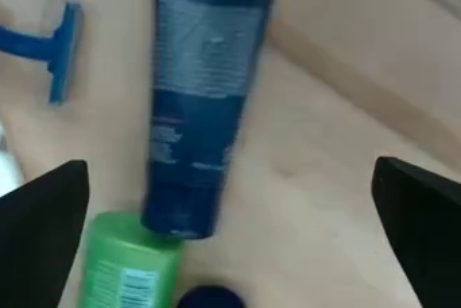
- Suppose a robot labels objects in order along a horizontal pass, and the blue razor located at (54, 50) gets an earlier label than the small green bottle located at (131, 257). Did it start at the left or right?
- left
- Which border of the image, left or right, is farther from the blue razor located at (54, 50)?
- right
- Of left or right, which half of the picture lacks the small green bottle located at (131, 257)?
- right
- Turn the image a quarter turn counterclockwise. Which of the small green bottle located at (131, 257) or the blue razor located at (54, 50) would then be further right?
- the small green bottle
